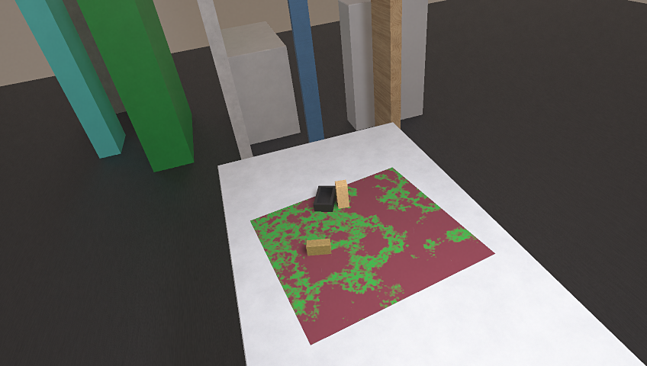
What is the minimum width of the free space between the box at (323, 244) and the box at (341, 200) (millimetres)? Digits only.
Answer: 127
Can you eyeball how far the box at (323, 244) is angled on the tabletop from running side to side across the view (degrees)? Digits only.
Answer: 1
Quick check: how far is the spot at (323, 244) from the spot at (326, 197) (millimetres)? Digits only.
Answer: 184
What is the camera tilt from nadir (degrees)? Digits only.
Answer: 54
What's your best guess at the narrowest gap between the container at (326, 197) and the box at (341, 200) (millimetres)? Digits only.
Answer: 6
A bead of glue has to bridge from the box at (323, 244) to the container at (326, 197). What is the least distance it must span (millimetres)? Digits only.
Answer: 116
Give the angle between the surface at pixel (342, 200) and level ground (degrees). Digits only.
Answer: 90
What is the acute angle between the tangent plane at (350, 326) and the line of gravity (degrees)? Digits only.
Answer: 87
